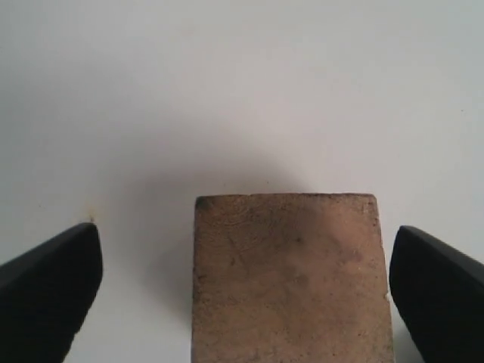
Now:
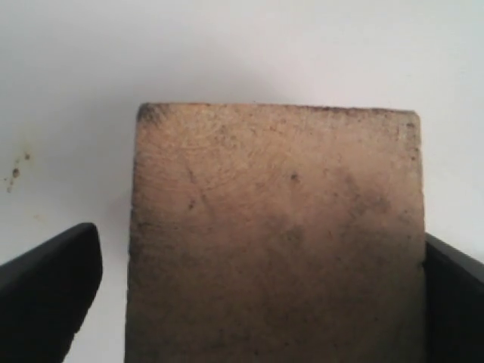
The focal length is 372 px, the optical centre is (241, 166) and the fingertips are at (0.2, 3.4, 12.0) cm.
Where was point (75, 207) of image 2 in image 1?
[131, 258]
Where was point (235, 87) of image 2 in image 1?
[252, 166]
